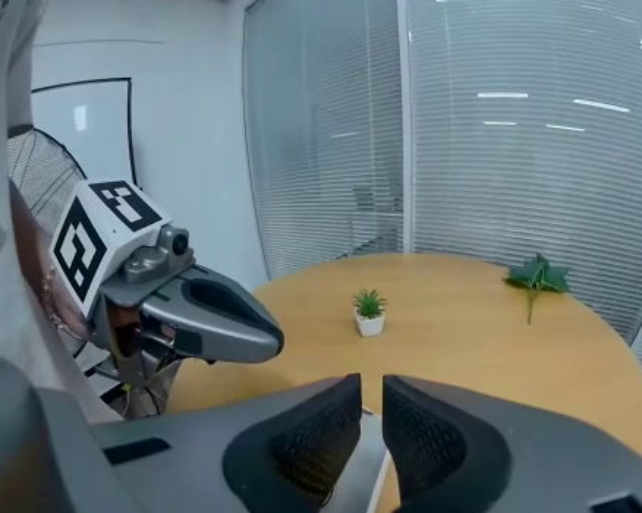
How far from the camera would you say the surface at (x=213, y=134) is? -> The depth is 1611 mm.
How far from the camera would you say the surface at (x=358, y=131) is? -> The depth is 1001 mm.
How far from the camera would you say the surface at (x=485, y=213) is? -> The depth is 717 mm.
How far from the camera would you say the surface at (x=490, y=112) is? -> The depth is 601 mm.
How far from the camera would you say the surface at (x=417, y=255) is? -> The depth is 861 mm.
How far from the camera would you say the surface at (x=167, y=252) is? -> The depth is 175 mm.
